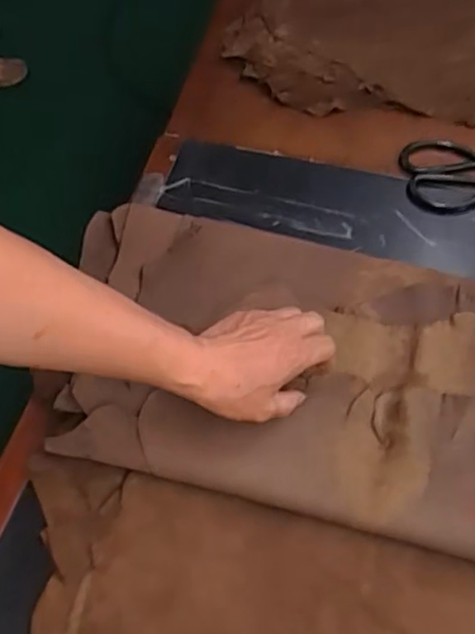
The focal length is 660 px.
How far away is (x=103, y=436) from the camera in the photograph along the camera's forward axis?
0.571 m

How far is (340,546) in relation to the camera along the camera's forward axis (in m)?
0.546

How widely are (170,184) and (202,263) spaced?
0.167 metres

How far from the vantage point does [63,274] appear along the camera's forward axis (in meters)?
0.421

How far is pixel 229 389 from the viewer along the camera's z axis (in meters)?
0.503

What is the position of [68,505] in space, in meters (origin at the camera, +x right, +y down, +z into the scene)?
(-0.143, 0.159, 0.582)

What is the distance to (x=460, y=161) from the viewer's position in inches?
33.13

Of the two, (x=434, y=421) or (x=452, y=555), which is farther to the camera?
(x=434, y=421)

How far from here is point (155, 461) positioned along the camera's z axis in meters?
0.565

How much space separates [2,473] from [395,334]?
0.377 metres

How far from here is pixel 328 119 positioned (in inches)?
35.36

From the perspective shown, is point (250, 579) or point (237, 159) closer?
point (250, 579)

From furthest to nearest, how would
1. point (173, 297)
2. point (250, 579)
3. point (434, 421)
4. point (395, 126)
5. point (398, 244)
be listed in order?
point (395, 126)
point (398, 244)
point (173, 297)
point (434, 421)
point (250, 579)

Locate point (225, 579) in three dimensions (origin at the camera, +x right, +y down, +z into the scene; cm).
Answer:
(-0.9, 20.8, 53.8)

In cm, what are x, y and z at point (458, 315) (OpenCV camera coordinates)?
(21.8, -0.2, 63.9)

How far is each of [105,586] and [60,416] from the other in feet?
0.506

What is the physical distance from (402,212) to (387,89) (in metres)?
0.231

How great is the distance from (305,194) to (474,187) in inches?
8.71

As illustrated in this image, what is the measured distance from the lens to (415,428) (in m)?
0.594

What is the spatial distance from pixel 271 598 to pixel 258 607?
0.011 m

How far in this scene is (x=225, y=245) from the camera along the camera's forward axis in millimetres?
693

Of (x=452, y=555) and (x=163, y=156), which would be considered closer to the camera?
(x=452, y=555)

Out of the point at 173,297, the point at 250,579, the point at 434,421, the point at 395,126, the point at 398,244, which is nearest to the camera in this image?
the point at 250,579
